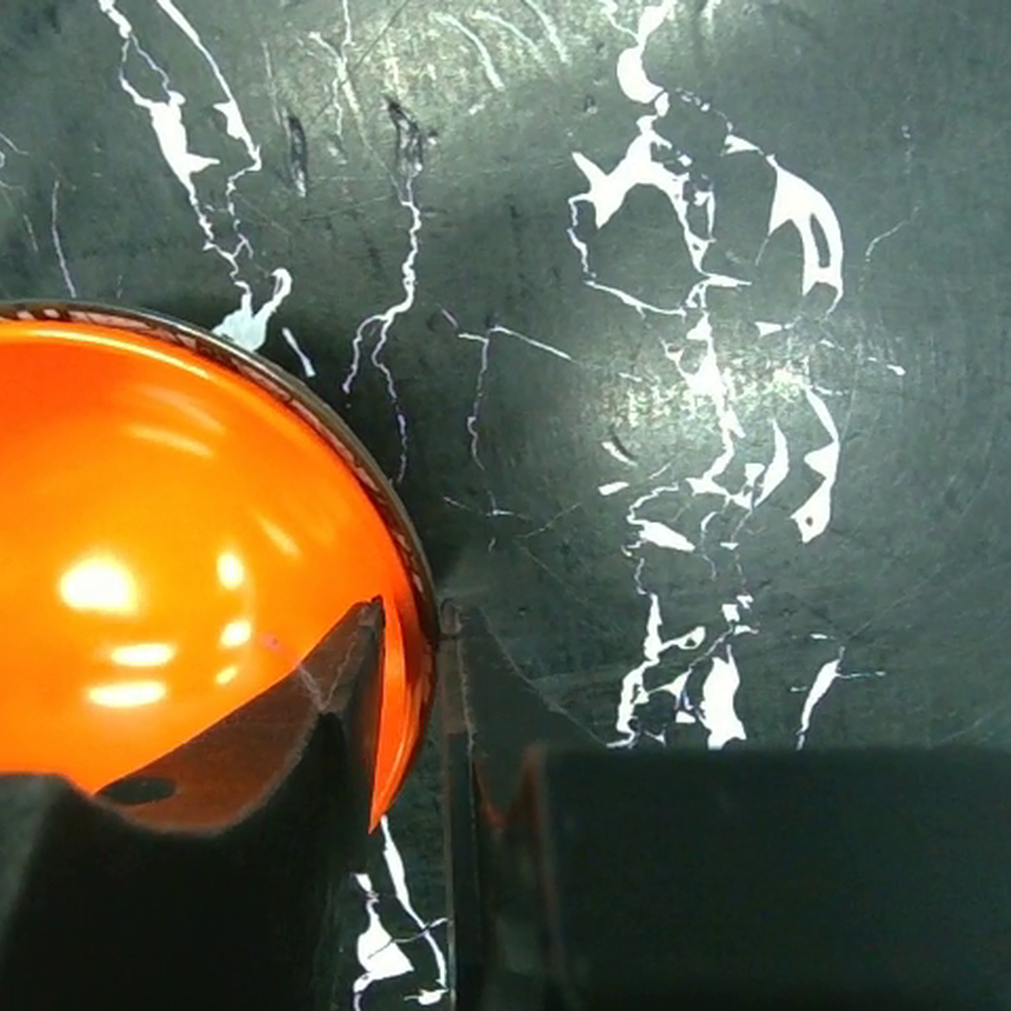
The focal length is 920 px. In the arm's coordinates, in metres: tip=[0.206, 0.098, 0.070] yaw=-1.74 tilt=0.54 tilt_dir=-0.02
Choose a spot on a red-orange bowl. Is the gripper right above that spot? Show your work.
Red-orange bowl: pixel (55, 559)
Spot straight below the gripper: (440, 505)
Error right in the image ≈ -0.067 m
Error up in the image ≈ 0.003 m
Image right, in the arm's axes = (cos(yaw), sin(yaw)) = (cos(-1.74), sin(-1.74)) = (-0.168, -0.986)
Image up, in the arm's axes = (-sin(yaw), cos(yaw)) = (0.986, -0.168)
Move = error right · image right + error up · image up = -0.067 · (-0.168, -0.986) + 0.003 · (0.986, -0.168) = (0.014, 0.066) m
Goal = tip + move = (0.206, 0.098) + (0.014, 0.066) = (0.220, 0.164) m
Distance to move = √(0.014² + 0.066²) = 0.067 m
Lined up (within 0.02 m)? 0.067 ≥ 0.02, so no
